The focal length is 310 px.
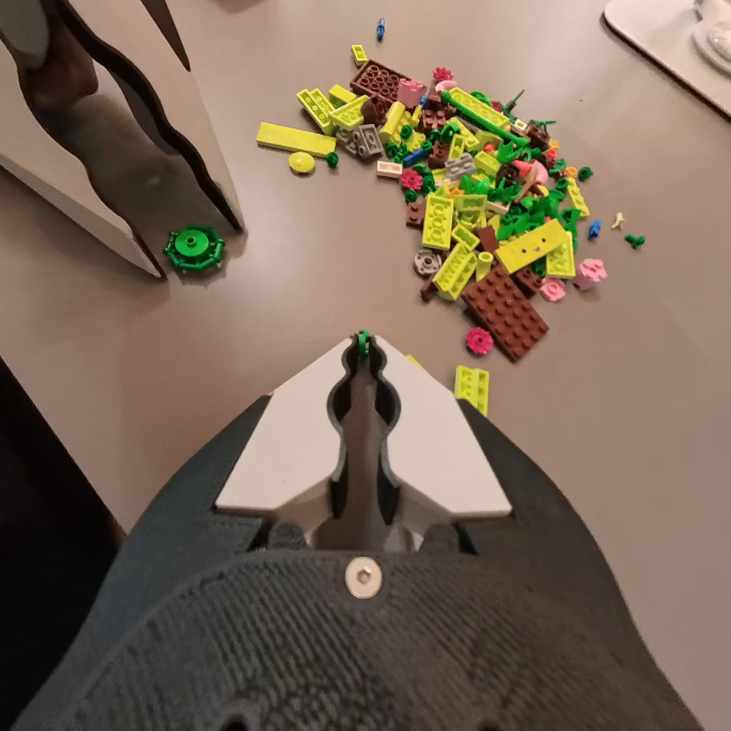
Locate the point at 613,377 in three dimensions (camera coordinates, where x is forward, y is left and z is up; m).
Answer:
(0.178, -0.144, -0.007)

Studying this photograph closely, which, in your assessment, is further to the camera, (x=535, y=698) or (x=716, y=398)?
(x=716, y=398)

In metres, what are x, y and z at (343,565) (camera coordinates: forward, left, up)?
(0.051, 0.004, -0.034)

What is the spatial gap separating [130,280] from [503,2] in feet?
1.29

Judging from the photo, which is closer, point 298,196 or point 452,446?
point 452,446

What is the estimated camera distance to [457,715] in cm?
3.7

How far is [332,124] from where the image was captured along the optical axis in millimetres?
197

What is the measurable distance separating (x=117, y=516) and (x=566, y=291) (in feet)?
0.86

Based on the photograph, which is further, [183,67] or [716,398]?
[716,398]

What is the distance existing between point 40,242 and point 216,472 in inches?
7.12

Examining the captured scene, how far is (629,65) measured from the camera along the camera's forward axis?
0.27 m

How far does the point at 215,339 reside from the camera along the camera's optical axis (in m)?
0.15

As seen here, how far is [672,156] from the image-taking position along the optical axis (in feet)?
0.80

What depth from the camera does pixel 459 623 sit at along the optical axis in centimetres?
4.5

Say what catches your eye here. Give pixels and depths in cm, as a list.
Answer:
- brown studded plate (504,312): 17.2 cm

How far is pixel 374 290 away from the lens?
0.17 meters

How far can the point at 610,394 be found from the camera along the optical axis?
17.4 cm

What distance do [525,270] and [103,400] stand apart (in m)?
0.23
